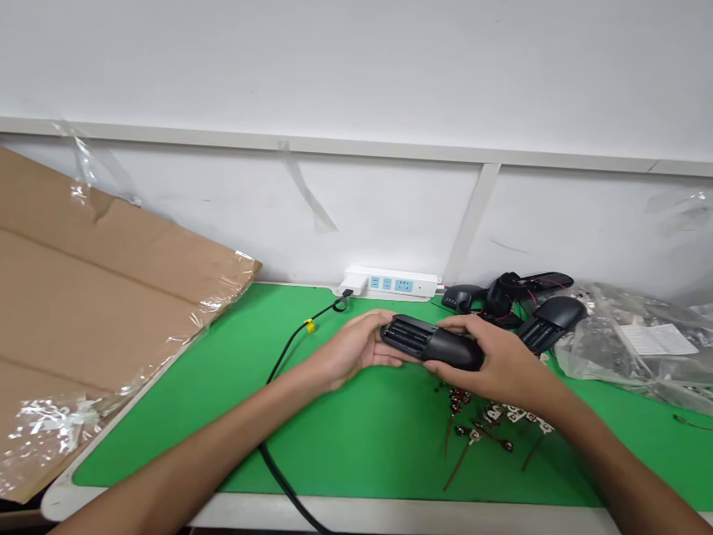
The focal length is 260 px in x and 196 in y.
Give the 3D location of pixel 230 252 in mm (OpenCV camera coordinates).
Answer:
(-198, -30, 449)

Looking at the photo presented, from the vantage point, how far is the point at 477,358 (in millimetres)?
287

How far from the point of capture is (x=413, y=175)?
387 millimetres

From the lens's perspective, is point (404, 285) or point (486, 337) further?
point (404, 285)

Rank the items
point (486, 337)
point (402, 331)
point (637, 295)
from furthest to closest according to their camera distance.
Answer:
point (637, 295) > point (402, 331) > point (486, 337)

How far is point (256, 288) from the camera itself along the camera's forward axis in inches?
19.95

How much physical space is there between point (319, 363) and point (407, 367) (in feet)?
0.531

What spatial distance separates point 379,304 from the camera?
498 mm

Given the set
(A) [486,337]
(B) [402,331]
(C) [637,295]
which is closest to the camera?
(A) [486,337]

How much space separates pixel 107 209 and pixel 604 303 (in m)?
0.806

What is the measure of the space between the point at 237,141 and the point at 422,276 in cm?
39.5

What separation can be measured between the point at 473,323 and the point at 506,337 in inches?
1.51

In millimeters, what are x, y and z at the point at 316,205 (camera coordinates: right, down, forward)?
(-64, -135, 449)

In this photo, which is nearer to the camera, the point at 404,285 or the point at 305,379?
the point at 305,379

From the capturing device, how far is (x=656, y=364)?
307 mm

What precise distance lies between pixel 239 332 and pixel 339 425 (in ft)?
0.804

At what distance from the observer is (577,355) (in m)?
0.353

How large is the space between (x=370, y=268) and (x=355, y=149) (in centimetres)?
25.9

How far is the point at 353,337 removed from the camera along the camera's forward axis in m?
0.291

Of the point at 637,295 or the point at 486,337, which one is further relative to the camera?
the point at 637,295

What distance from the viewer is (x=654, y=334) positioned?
0.346 m

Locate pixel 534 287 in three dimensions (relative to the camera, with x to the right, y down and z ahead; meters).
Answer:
(0.331, 0.050, 0.450)

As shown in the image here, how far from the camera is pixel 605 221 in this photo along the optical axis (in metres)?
0.409
